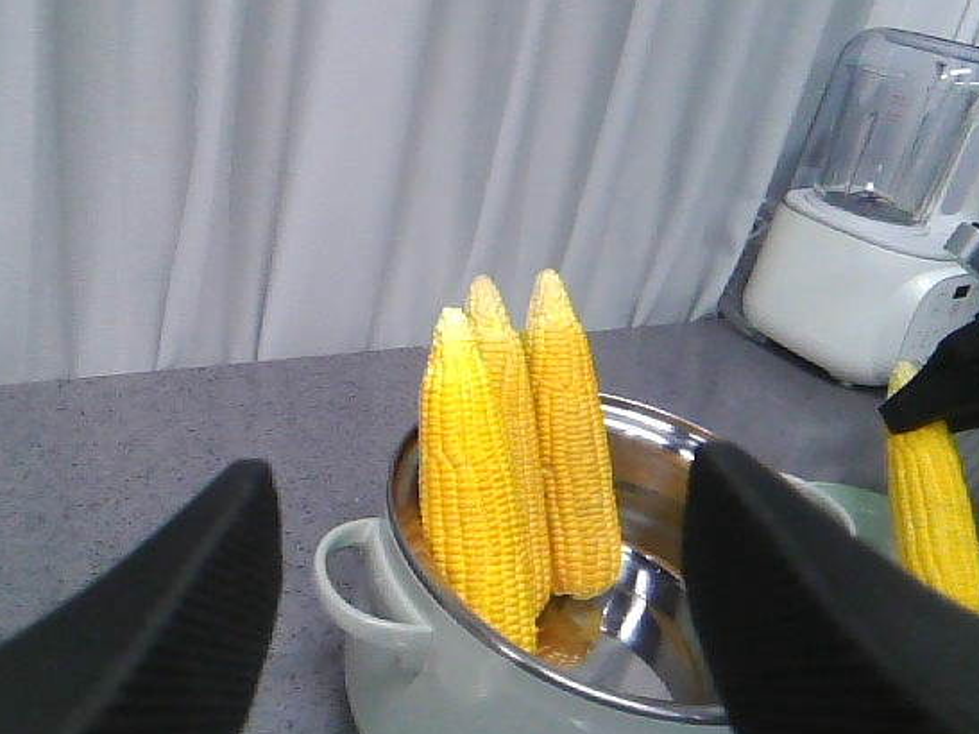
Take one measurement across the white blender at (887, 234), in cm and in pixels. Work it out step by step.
Physical size ~ 36.7 cm
Edge pixels: (830, 377), (964, 43)
Apparent size = sqrt((964 - 830)**2 + (377 - 43)**2) = 360 px
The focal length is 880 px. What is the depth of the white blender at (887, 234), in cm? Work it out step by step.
Depth = focal length * physical size / apparent size = 880 * 36.7 / 360 = 89.7 cm
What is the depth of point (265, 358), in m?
0.775
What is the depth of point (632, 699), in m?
0.334
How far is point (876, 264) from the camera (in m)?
0.904
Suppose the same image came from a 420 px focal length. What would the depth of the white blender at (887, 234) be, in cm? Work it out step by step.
Depth = focal length * physical size / apparent size = 420 * 36.7 / 360 = 42.8 cm
